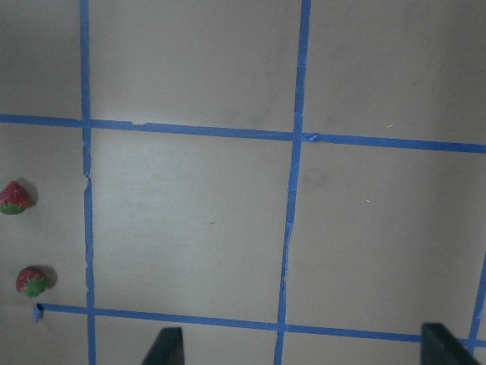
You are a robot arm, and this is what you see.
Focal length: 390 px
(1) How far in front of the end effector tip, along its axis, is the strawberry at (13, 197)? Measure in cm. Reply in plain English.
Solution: 29.0 centimeters.
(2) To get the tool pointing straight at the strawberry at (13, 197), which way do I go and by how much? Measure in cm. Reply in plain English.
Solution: The move is 31.2 centimeters left and 2.3 centimeters up.
